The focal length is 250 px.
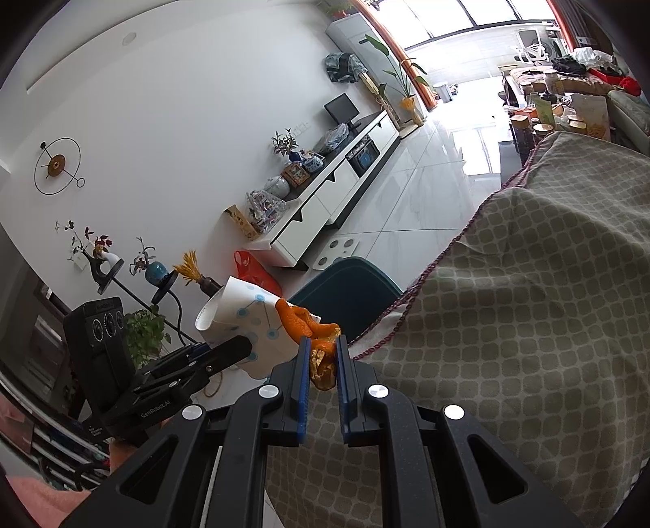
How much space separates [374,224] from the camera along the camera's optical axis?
5.352 feet

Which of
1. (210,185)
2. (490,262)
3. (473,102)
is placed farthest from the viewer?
(473,102)

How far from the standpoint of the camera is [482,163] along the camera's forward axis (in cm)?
134.8

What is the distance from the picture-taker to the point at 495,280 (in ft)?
0.412

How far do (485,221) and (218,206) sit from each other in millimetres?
1750

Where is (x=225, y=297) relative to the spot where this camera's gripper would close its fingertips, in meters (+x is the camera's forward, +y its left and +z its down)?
(0.044, 0.071, -0.024)

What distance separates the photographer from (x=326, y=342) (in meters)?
0.128

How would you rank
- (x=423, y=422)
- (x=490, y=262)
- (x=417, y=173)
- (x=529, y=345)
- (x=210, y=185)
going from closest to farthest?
(x=423, y=422) → (x=529, y=345) → (x=490, y=262) → (x=210, y=185) → (x=417, y=173)

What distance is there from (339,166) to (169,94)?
58.71 inches

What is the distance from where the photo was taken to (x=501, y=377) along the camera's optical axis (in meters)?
0.094

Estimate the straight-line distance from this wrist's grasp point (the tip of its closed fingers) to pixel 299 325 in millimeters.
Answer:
25

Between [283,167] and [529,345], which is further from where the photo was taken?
[283,167]

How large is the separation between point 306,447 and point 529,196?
23.2 centimetres

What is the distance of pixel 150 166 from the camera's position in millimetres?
1269

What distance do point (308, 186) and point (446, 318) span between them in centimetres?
167.4

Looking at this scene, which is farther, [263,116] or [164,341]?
[263,116]

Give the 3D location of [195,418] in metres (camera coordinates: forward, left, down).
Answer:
(0.064, 0.041, 0.045)

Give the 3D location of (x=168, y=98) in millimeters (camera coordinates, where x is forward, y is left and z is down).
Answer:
(1220, 1138, -1352)

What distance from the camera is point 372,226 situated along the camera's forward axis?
1621 millimetres

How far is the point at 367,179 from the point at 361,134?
43.9 centimetres

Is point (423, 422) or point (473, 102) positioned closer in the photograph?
point (423, 422)

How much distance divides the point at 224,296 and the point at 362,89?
10.481ft

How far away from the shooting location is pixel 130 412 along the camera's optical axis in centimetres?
11.7

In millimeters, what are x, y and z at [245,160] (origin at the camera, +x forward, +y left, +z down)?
(1685, 576, -911)

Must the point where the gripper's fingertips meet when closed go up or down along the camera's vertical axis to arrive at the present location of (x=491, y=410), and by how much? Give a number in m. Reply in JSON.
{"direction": "down", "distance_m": 0.025}

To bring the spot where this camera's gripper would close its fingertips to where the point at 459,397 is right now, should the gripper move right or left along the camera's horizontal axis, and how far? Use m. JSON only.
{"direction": "right", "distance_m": 0.068}

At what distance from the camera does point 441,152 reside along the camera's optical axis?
68.82 inches
